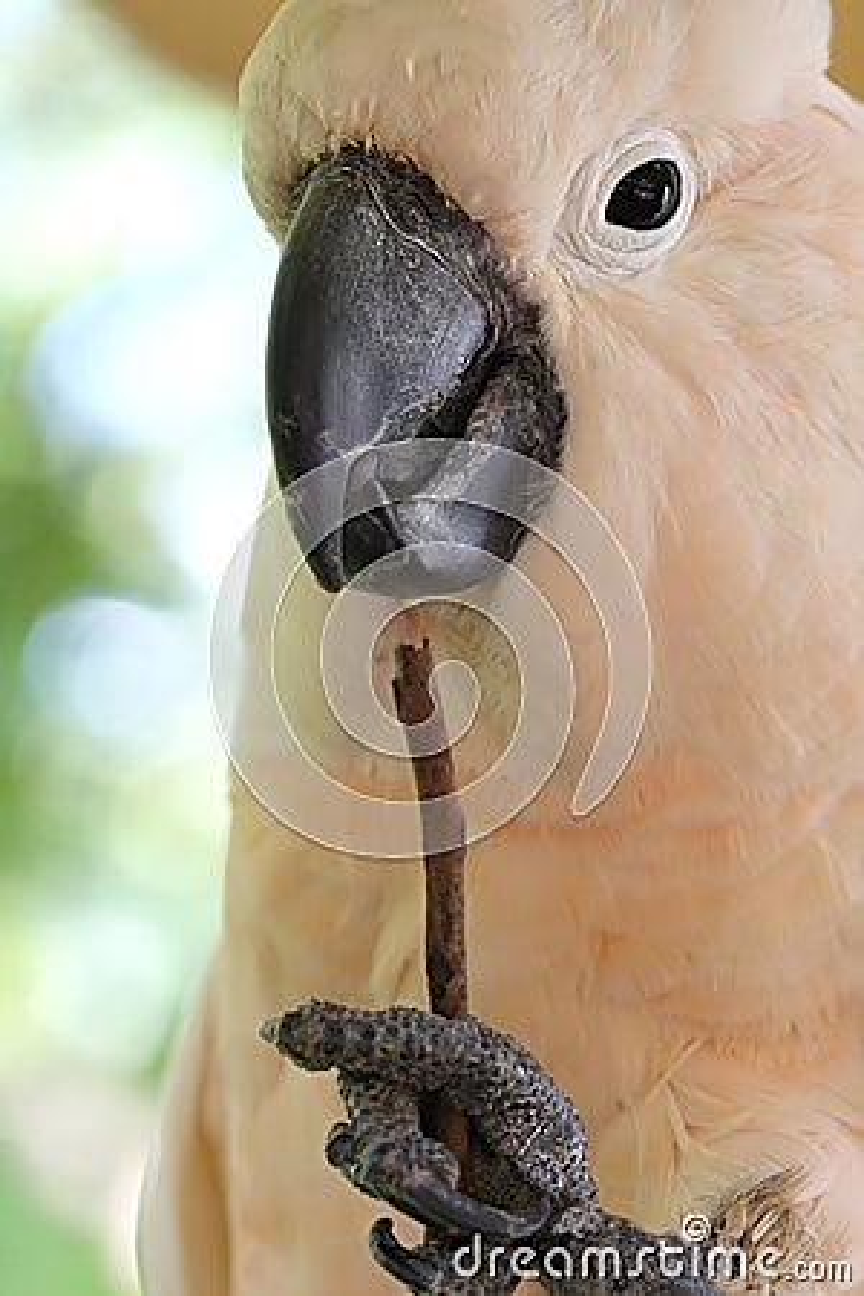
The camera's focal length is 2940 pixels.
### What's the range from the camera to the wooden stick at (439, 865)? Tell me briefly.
The wooden stick at (439, 865) is at a depth of 13.8 in.

